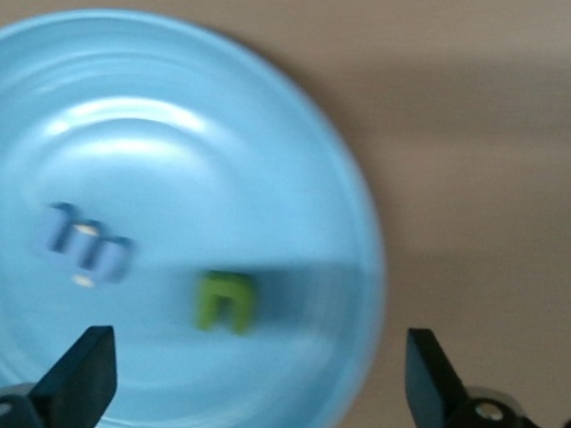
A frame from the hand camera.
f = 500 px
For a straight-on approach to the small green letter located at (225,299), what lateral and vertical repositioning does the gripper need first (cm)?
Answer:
left 1.7 cm, then up 0.4 cm
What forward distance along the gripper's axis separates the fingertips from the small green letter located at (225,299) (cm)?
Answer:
4.2 cm
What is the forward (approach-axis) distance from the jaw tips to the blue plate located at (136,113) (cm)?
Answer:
4.1 cm
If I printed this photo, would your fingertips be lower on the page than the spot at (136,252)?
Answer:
yes
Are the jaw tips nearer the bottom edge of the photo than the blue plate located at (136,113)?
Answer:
yes
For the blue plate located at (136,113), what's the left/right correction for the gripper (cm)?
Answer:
left 5.2 cm
